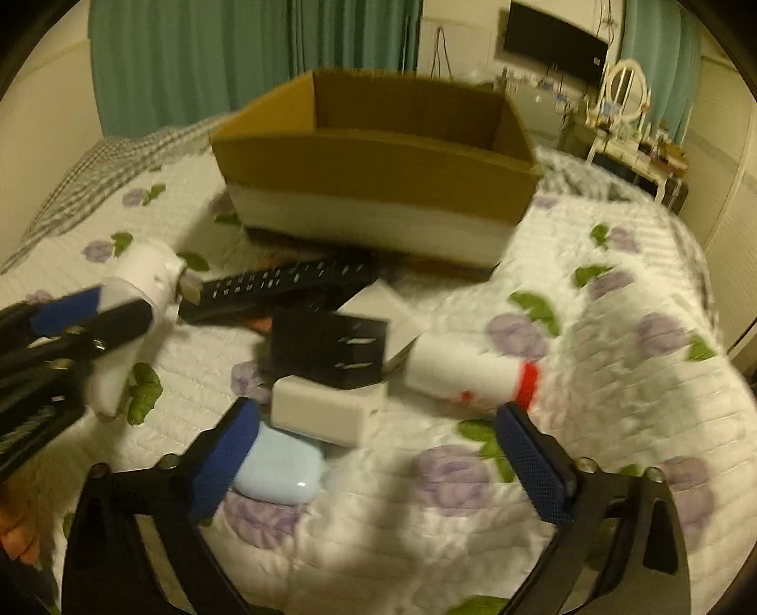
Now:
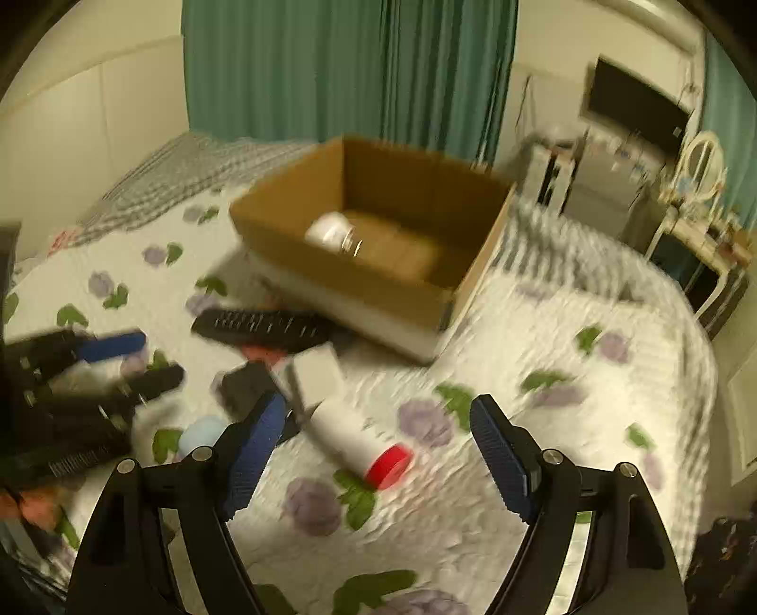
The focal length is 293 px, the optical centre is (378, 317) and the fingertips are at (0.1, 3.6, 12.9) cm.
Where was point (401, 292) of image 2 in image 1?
[475, 176]
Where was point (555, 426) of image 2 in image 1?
[631, 300]
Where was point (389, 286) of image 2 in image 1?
[457, 172]
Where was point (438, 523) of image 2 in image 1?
[599, 422]
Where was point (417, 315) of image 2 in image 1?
[493, 207]
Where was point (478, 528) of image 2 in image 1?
[642, 401]
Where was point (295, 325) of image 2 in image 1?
[330, 266]
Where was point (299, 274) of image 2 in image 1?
[318, 195]
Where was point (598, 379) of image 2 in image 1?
[629, 265]
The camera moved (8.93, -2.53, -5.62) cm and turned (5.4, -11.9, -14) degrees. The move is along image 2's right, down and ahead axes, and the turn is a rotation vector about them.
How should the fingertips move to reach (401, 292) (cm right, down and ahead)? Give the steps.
In image 1: (475, 176)
Lens distortion: too large to triangulate
Estimated depth ~ 18.8 cm
Right of the camera = (x - centre x) * depth / focal length = (401 - 378) * 18.8 / 293 = 1.5 cm
Down from the camera = (y - centre y) * depth / focal length = (292 - 317) * 18.8 / 293 = -1.6 cm
From the fingertips = (right, down, depth) - fingertips = (1.5, -1.6, 18.8) - (0.1, 3.6, 12.9) = (1.4, -5.2, 5.9) cm
Between the fingers? no
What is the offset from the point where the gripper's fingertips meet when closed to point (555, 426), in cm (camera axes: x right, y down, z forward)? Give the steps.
In image 1: (631, 300)
Lens distortion: too large to triangulate
Estimated depth ~ 16.8 cm
Right of the camera ~ 12.4 cm
Down from the camera ~ 7.6 cm
From the fingertips = (right, down, depth) - fingertips = (12.4, 7.6, 16.8) - (0.1, 3.6, 12.9) = (12.3, 4.0, 3.9) cm
Between the fingers? no
